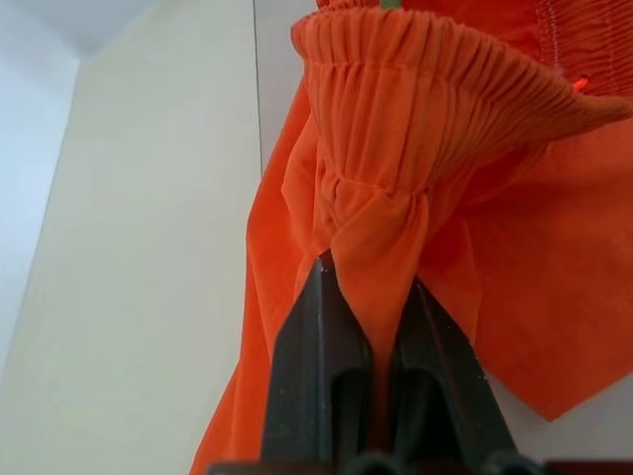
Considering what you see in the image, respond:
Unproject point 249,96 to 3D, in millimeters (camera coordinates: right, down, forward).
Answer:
(-68, -144, 404)

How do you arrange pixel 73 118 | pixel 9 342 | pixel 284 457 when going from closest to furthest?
pixel 284 457 → pixel 9 342 → pixel 73 118

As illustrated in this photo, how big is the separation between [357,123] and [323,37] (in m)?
0.015

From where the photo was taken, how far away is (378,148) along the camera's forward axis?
62 millimetres

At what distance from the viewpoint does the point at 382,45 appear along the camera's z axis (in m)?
0.058

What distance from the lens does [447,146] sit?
6.2cm

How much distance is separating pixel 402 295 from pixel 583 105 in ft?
0.146

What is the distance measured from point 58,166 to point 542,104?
2.247 feet

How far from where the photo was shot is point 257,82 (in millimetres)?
405

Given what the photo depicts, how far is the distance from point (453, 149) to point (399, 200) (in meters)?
0.012

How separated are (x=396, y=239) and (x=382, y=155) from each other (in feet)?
0.043

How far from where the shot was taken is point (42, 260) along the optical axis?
52.3 centimetres

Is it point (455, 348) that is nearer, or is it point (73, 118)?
point (455, 348)

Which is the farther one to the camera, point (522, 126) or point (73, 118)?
point (73, 118)

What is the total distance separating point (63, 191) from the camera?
578 millimetres

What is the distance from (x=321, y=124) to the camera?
0.226 feet

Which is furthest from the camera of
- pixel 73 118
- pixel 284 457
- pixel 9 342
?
pixel 73 118

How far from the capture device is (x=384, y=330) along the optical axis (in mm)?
62

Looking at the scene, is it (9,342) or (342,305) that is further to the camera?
(9,342)

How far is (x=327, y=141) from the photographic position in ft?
0.224

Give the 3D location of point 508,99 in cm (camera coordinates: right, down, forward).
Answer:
(3.0, -2.1, 6.1)

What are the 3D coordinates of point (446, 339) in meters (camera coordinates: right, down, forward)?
(0.020, 0.016, 0.061)
